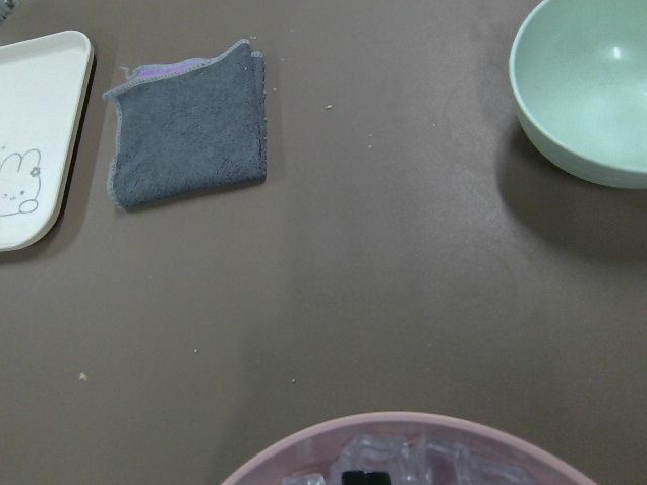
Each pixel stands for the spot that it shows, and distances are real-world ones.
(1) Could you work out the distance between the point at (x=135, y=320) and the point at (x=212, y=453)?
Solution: 10.6 cm
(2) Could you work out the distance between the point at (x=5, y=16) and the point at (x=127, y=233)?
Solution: 32.8 cm
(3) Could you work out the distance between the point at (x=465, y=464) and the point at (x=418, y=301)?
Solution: 11.7 cm
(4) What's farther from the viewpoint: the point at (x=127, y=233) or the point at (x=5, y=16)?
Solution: the point at (x=5, y=16)
